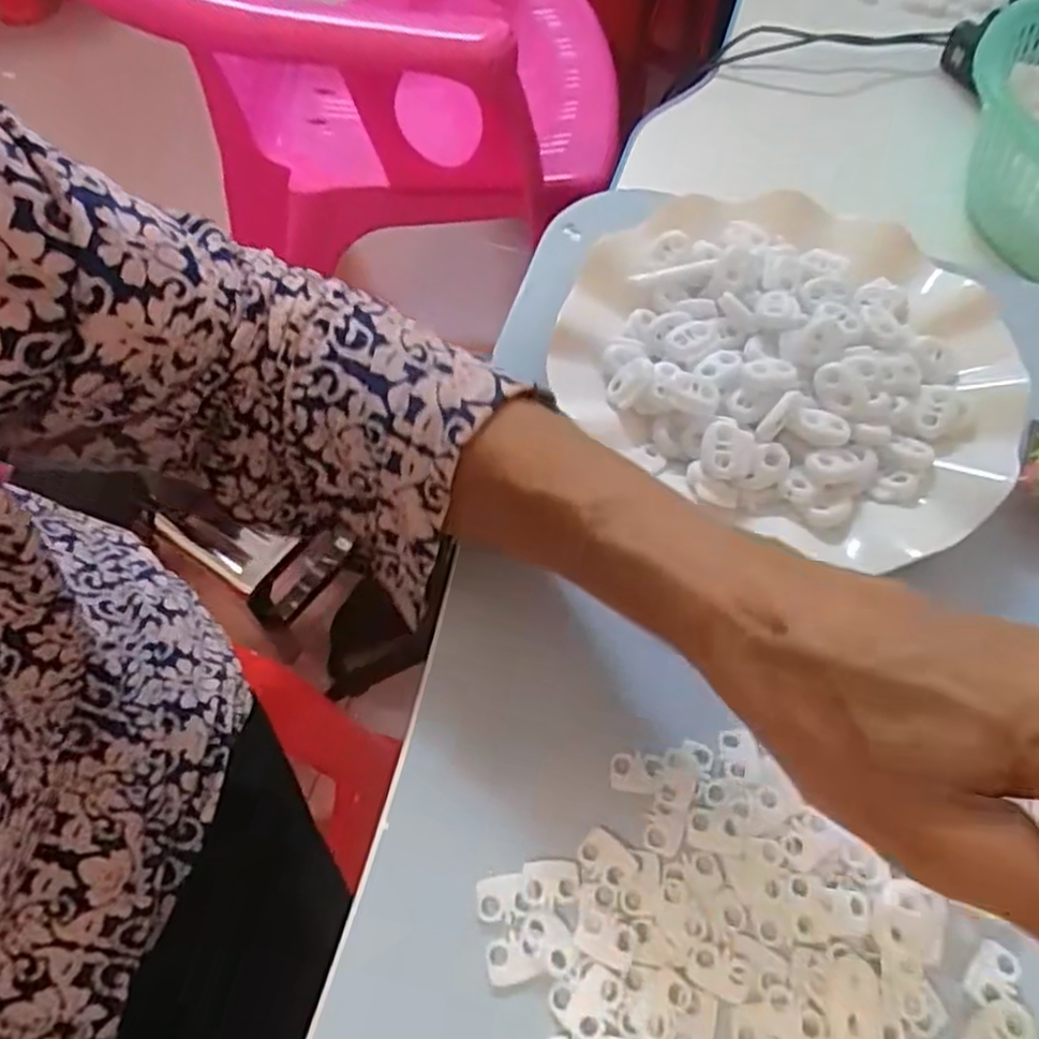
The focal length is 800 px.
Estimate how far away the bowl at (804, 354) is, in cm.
33.3
